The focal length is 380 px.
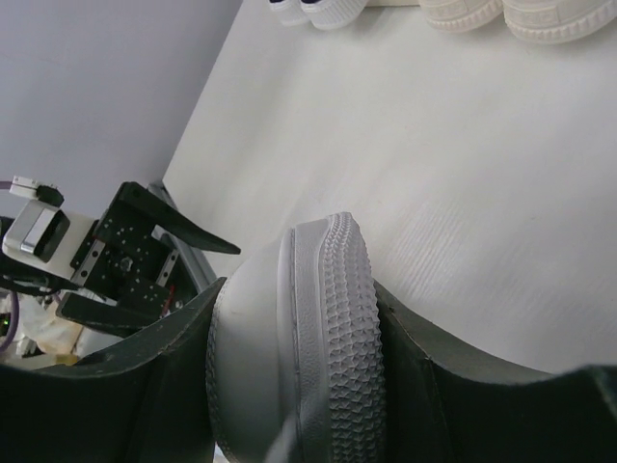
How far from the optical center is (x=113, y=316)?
1.086 feet

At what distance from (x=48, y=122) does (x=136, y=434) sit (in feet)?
2.808

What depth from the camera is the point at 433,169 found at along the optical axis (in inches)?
13.51

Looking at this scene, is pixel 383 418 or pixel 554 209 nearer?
pixel 383 418

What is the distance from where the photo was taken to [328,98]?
47.6cm

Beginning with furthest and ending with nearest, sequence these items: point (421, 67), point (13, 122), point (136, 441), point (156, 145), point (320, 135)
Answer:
1. point (156, 145)
2. point (13, 122)
3. point (320, 135)
4. point (421, 67)
5. point (136, 441)

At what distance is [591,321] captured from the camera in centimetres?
23.6

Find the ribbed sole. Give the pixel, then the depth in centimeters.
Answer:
(337, 328), 9.8 centimeters

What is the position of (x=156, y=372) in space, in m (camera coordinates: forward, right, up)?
(0.068, -0.027, -0.025)

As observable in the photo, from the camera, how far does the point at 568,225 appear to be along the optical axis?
0.843 ft

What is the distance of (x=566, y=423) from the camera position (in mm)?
40

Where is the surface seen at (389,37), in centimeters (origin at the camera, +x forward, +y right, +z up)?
(42.0, 9.1, 22.1)

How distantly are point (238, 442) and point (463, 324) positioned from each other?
24.1cm

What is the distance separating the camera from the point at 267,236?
504 millimetres

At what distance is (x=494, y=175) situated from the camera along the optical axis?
0.302 metres

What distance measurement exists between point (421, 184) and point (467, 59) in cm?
12.1

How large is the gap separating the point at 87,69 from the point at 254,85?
1.153ft
